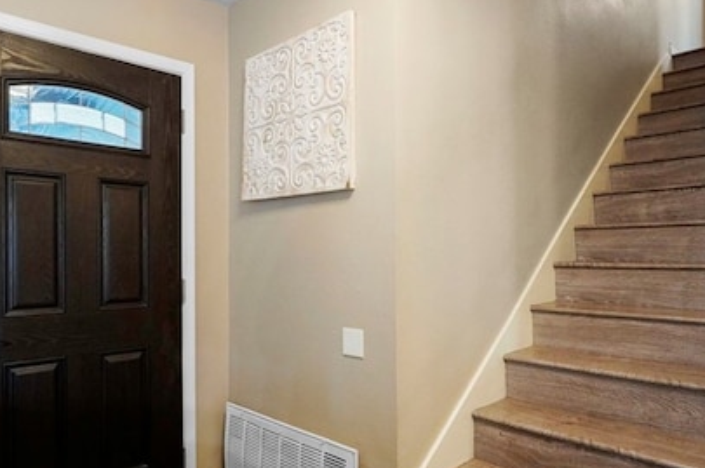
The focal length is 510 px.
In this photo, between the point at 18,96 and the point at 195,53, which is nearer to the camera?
the point at 18,96

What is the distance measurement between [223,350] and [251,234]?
0.62m

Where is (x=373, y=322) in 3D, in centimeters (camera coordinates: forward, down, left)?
(187, 33, -7)

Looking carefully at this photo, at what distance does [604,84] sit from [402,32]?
6.12ft

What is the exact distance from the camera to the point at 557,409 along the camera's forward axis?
2.13 meters

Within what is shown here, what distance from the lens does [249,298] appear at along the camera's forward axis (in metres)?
2.40

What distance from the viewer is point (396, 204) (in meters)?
1.82

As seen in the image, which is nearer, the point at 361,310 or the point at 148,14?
the point at 361,310

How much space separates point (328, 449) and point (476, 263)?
37.7 inches

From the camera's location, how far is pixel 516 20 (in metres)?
2.42

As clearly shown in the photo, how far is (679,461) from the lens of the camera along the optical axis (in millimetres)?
1644

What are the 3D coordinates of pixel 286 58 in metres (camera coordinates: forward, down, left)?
(2.19, -0.75, 0.30)

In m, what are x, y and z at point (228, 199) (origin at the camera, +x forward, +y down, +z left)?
(2.51, -0.17, 0.63)

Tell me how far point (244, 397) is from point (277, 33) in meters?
1.71

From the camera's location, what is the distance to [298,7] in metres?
2.19

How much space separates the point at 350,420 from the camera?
1945mm

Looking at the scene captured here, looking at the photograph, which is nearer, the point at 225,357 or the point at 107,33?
the point at 107,33

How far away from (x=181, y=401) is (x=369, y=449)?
969 mm

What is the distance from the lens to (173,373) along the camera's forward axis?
2266 millimetres

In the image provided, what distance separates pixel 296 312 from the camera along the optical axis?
85.5 inches

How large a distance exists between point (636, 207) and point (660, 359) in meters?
1.03
